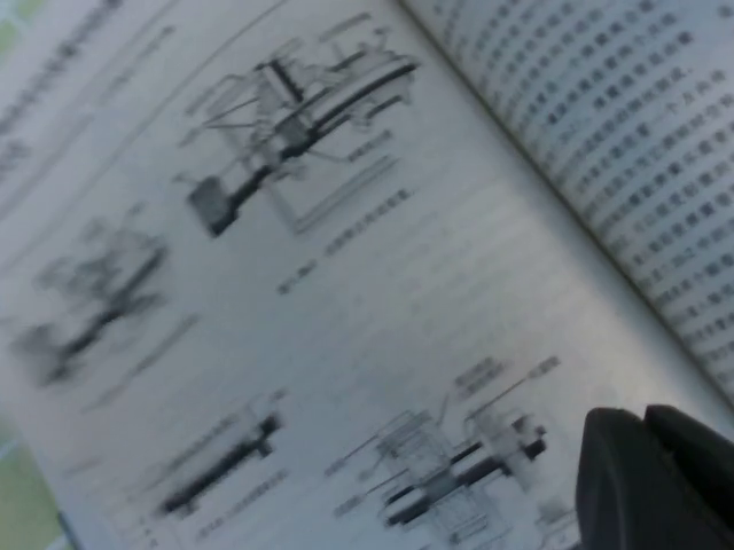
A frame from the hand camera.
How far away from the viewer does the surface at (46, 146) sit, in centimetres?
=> The surface at (46, 146) sits about 25.1 cm away.
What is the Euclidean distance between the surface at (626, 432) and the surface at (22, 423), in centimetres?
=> Close to 23.0 cm.
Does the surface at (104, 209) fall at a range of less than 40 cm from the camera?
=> Yes
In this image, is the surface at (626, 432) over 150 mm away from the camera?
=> No
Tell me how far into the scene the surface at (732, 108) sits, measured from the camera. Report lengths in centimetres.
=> Somewhere near 16.1 cm.
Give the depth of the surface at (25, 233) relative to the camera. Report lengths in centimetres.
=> Around 25.1 cm.
